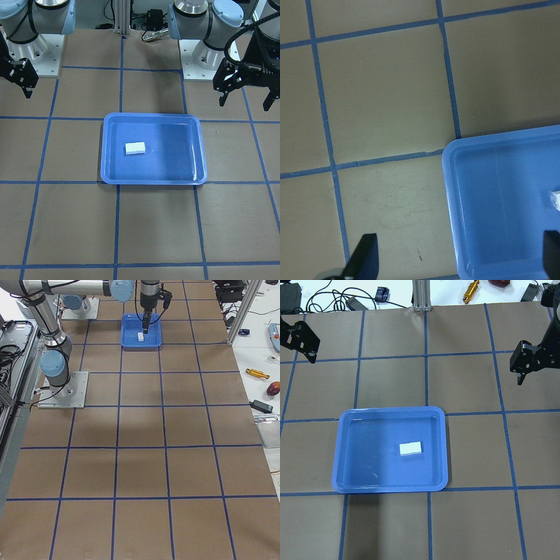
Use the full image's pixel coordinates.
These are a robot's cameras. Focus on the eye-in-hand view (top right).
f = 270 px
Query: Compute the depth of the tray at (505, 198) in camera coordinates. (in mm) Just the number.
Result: 489
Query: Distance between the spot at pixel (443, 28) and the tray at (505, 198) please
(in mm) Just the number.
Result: 331
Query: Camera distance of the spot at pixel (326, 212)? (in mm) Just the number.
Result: 522
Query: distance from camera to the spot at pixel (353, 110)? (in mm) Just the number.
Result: 513
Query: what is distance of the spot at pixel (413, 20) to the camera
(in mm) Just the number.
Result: 498
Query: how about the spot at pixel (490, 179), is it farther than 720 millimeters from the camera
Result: no
